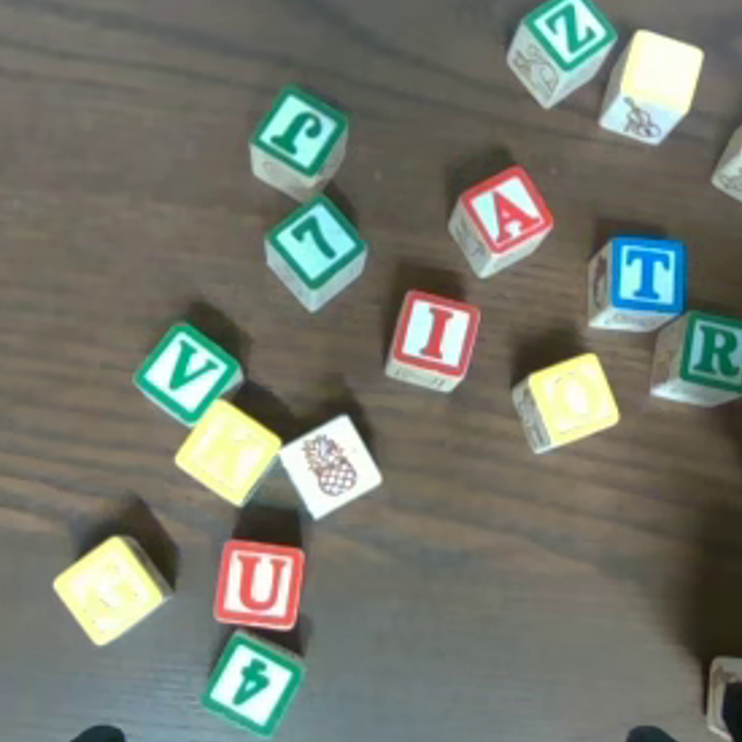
**I'm about to grab the green block at (257, 686). How wide is it? Use inches. Tell me briefly.**
I'd estimate 1.2 in.

**Distance from the yellow block at (114, 589) to the green block at (257, 686)? Use inches. Tell me briefly.**
Somewhere around 2.5 in.

**I'd like the distance from the camera to the green block at (257, 686). Use inches. Tell me briefly.**
Approximately 12.8 in.

**Estimate the camera's range to the yellow block at (114, 589). Use inches. Tell me briefly.**
12.8 in, roughly.

